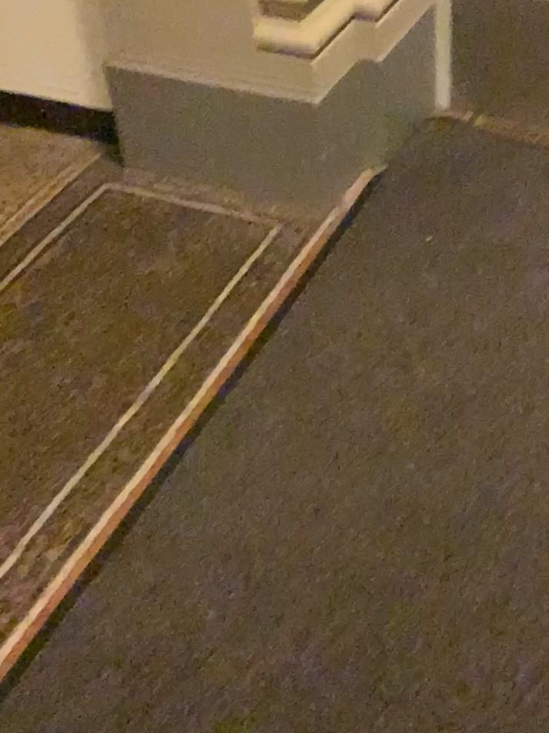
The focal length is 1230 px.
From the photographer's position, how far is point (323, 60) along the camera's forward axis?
261cm

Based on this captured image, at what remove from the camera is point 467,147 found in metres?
2.93

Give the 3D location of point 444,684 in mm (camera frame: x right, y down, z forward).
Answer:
(248, 464, 1784)

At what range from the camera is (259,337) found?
2432mm

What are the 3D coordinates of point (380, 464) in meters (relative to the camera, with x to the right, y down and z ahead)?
(0.19, 0.17, 2.14)

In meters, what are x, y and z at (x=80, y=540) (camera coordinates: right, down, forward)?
(-0.32, 0.29, 2.06)

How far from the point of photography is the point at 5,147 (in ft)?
10.1

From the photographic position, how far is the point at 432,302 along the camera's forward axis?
247cm

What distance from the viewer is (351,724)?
5.73 ft

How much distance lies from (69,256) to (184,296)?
31 centimetres

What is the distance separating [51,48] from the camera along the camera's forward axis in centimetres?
292

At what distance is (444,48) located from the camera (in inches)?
117

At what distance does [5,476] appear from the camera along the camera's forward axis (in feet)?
7.21
